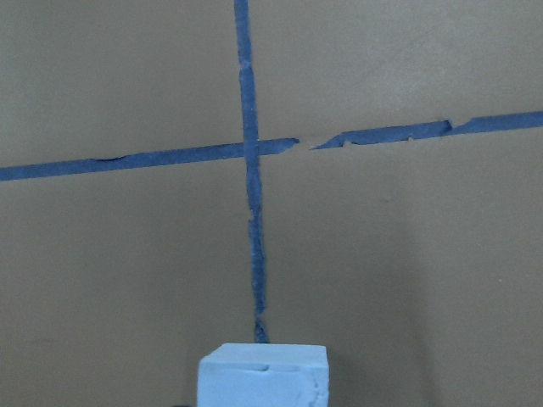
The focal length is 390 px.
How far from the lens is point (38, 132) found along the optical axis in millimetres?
285

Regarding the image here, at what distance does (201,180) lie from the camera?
26.3 centimetres

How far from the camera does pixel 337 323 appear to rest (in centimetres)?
23.5

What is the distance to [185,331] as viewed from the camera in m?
0.25

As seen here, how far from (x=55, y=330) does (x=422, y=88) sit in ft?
0.94

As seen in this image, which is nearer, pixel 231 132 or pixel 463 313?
pixel 463 313

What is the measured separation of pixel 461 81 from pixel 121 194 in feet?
0.77

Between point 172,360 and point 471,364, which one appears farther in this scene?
point 172,360

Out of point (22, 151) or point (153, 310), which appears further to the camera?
point (22, 151)

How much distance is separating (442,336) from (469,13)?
20.8 cm

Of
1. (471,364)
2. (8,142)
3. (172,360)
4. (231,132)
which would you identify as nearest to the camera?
(471,364)

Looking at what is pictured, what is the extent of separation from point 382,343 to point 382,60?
182 mm

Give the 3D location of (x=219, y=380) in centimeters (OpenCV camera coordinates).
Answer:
(-2.4, 8.0, 17.6)

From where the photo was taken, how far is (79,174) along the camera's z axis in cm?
27.5

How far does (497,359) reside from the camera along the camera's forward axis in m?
0.22

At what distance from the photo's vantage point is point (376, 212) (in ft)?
0.80

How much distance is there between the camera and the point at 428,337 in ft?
0.75

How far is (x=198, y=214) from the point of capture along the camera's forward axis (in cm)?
25.9

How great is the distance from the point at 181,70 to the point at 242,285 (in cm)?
15.7

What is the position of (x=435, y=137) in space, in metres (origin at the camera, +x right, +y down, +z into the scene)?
(0.104, -0.041, 0.248)

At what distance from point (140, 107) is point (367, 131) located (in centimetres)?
15.9

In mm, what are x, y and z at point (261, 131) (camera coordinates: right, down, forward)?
(-7, -48, 263)

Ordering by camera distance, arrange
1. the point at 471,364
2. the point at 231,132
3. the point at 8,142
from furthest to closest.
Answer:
the point at 8,142
the point at 231,132
the point at 471,364
